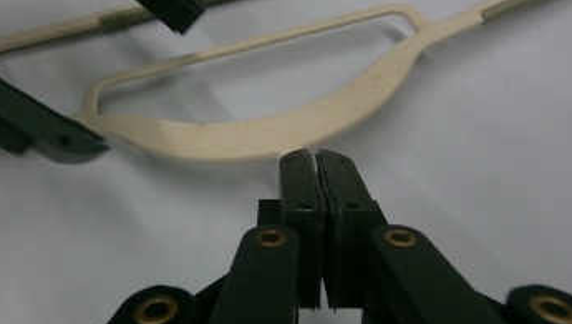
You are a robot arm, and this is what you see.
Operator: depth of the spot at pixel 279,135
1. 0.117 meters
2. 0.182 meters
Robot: 1.
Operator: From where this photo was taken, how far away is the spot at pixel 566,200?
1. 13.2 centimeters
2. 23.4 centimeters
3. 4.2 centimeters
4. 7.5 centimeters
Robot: 1.
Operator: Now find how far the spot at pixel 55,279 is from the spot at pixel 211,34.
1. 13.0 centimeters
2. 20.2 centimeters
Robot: 1.
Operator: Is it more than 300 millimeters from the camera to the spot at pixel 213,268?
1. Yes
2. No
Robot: 2.
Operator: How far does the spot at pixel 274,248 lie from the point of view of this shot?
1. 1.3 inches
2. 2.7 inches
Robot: 2.
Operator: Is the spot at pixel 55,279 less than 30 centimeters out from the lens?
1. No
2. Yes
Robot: 2.
